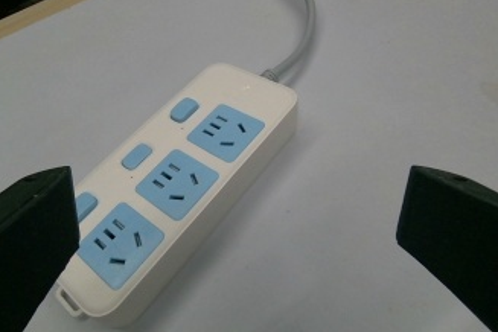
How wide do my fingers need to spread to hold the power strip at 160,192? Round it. 3 inches
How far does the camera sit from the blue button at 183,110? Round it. 8 inches
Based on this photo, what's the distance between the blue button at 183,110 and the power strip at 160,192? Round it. 2 inches
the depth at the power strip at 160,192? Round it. 7 inches
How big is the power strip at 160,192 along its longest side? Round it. 7 inches
